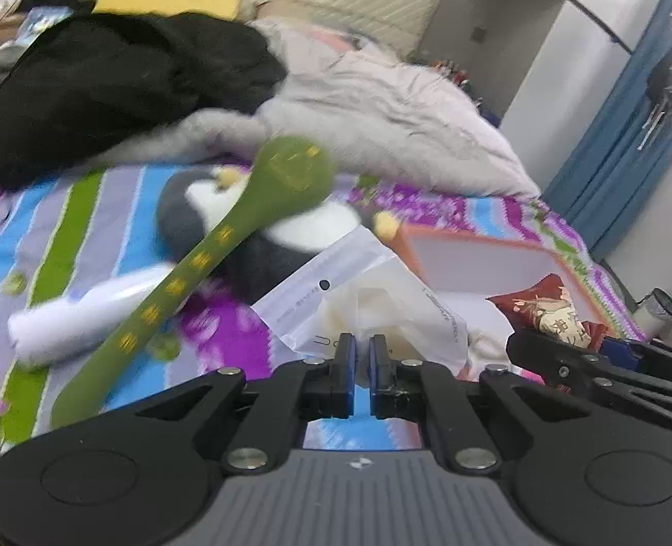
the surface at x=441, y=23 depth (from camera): 1.75 metres.
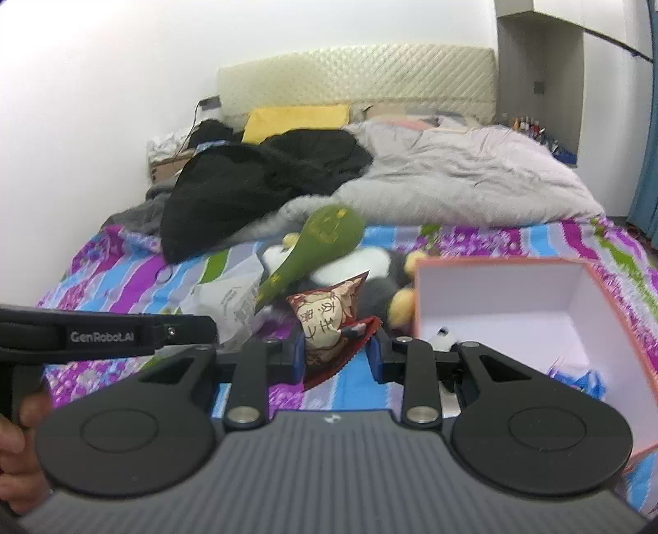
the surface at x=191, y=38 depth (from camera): 1.61 metres.
